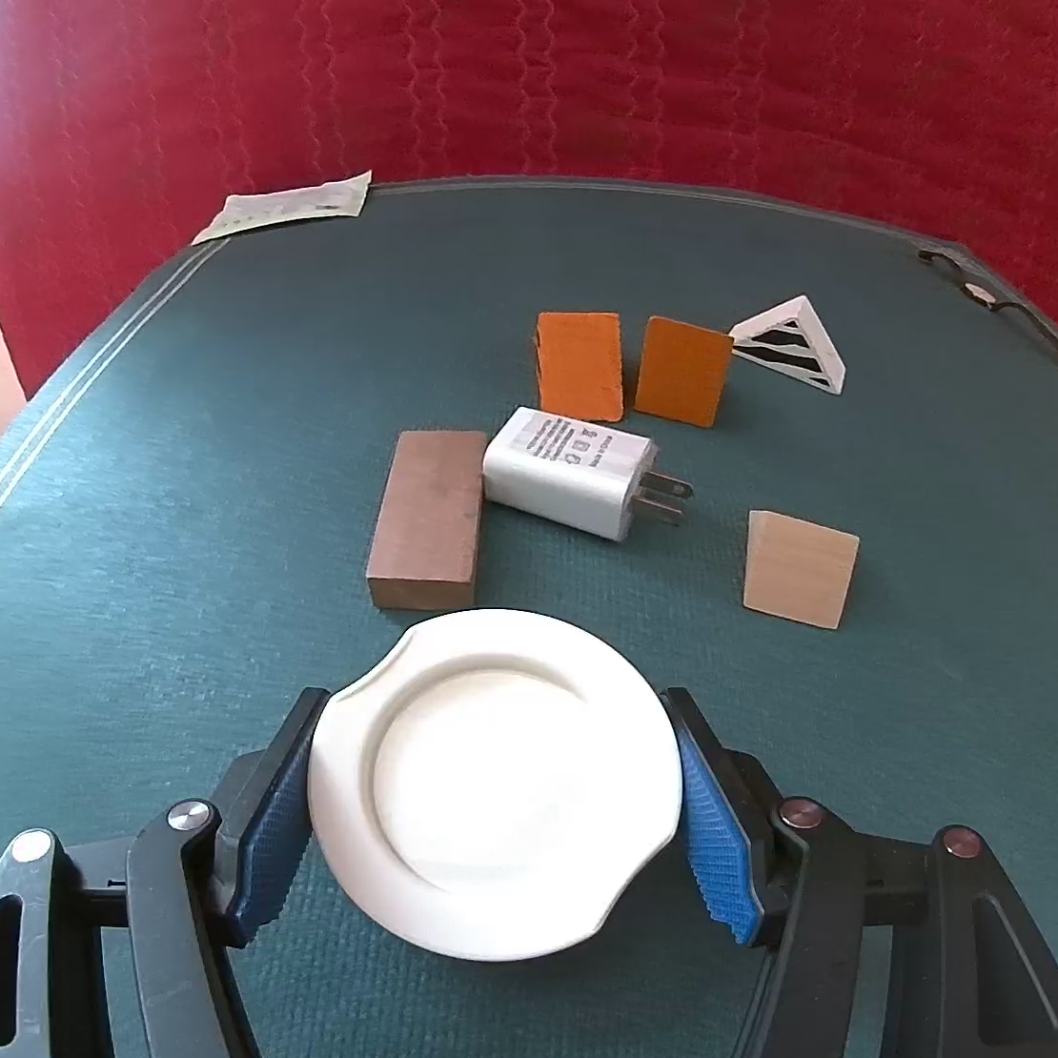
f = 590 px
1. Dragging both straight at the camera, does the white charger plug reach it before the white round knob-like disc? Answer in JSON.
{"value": "no"}
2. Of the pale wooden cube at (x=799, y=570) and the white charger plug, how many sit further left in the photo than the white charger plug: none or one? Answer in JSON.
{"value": "none"}
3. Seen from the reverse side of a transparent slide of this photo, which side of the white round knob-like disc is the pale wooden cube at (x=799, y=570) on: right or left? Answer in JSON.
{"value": "left"}
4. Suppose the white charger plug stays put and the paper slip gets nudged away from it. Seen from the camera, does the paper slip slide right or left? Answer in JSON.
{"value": "left"}
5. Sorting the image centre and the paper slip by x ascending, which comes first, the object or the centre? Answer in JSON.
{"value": "the object"}
